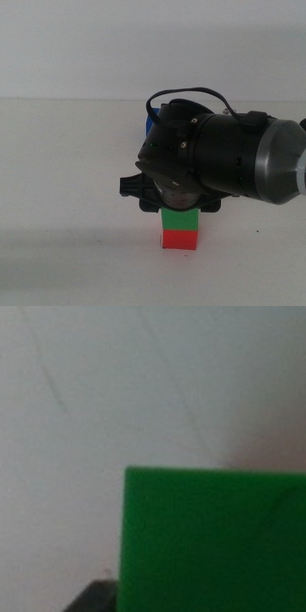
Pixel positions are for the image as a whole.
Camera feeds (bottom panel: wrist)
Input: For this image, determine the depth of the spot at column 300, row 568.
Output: About 10.0cm.
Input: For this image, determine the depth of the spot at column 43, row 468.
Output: About 20.3cm.
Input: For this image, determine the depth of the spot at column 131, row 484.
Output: About 10.7cm.
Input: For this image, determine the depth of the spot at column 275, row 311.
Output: About 20.3cm.
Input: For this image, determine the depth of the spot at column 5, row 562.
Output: About 20.1cm.
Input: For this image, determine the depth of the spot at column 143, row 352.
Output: About 20.4cm.
